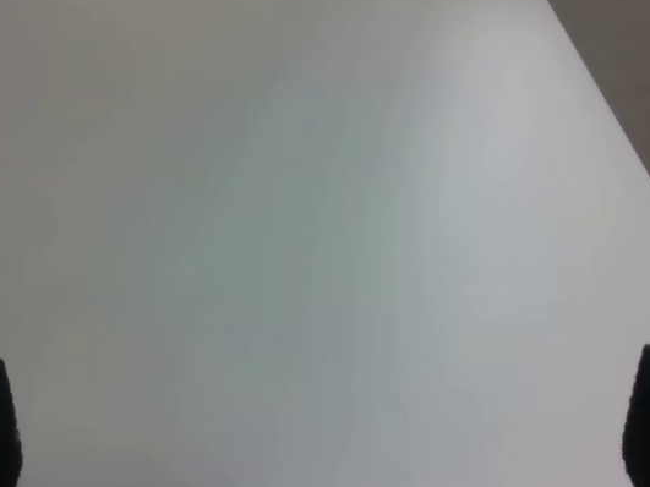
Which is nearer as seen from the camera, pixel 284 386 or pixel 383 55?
pixel 284 386

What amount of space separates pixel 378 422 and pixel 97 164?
23.6cm

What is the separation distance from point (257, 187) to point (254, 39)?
0.471ft

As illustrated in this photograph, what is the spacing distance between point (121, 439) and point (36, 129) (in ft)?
0.736

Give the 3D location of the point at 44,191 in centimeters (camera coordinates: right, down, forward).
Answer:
(-16.8, -3.1, 44.6)

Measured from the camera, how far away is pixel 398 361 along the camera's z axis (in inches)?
15.31

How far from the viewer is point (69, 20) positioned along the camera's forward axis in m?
0.545

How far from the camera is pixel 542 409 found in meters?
0.377

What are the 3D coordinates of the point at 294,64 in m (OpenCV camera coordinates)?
(-0.022, -0.127, 0.528)

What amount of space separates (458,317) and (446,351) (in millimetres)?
23

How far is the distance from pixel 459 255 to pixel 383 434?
0.121 meters

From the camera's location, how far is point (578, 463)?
36.0 centimetres

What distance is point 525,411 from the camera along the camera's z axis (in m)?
0.376

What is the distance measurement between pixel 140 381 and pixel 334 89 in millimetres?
246

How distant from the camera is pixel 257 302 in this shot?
40.6 cm

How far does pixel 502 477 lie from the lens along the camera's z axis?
354 mm

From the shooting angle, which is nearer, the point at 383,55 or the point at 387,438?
the point at 387,438

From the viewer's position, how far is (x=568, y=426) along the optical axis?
0.372 meters

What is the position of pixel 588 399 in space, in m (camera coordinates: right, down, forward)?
(0.132, 0.078, 0.382)

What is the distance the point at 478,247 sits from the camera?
0.438 m
